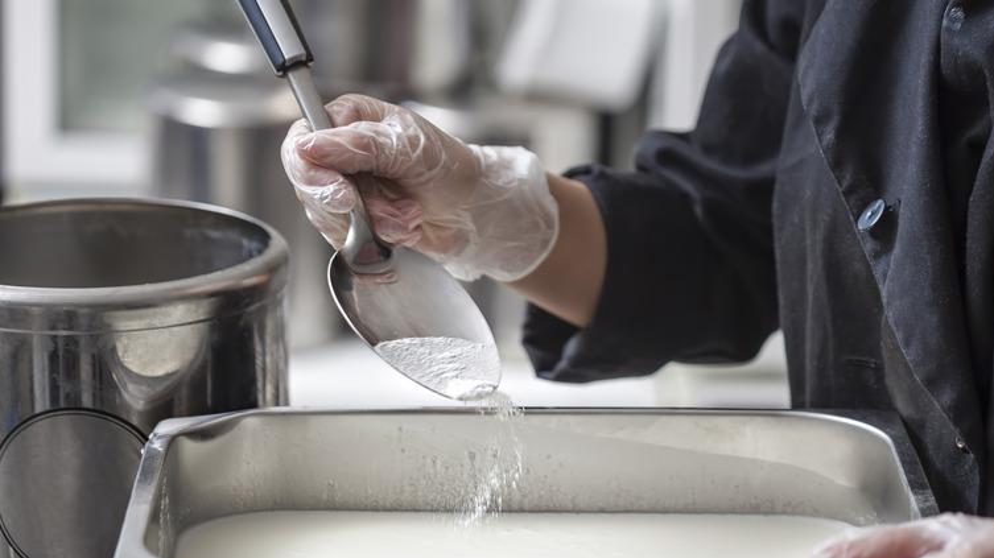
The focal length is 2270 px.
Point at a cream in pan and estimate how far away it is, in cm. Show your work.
Pixel: (502, 542)
Edge pixels: (180, 548), (845, 527)
Size in the image = √((845 − 180)² + (548 − 527)²) = 665 px
True size ≈ 31.4 cm
Distance from the camera = focal length × true size ÷ size in the image = 2270 × 31.4 ÷ 665 = 107.2 cm
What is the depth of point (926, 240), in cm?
108.1
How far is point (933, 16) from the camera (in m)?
1.093
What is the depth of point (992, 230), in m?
1.065
